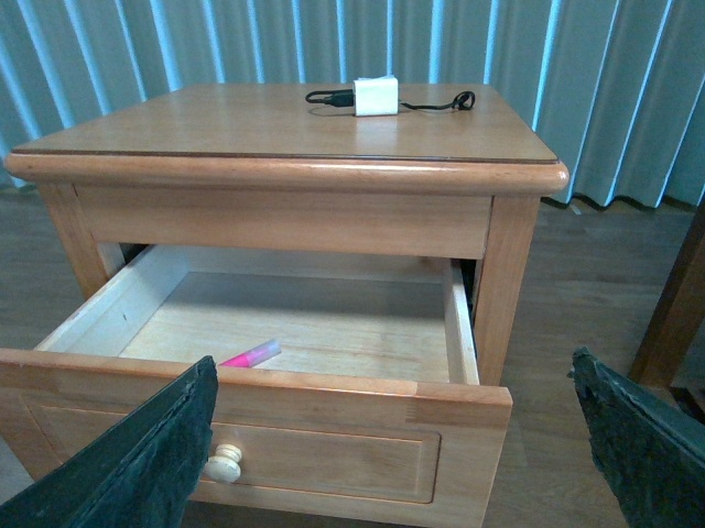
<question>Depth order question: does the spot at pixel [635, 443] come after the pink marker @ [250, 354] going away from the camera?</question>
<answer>No</answer>
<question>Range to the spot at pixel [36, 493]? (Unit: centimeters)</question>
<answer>6.0</answer>
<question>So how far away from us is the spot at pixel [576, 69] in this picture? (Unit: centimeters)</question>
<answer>123.9</answer>
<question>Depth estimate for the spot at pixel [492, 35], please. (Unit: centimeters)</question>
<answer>124.5</answer>
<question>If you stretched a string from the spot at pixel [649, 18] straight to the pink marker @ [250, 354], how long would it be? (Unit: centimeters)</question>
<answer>135.5</answer>
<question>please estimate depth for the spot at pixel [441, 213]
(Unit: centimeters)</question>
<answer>37.0</answer>
